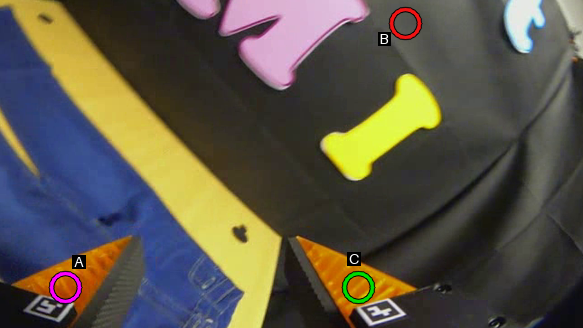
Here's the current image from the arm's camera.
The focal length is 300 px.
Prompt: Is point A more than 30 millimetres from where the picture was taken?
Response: Yes.

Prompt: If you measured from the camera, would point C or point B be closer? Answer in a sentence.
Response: Point C is closer to the camera.

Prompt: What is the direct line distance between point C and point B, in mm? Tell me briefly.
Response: 716 millimetres

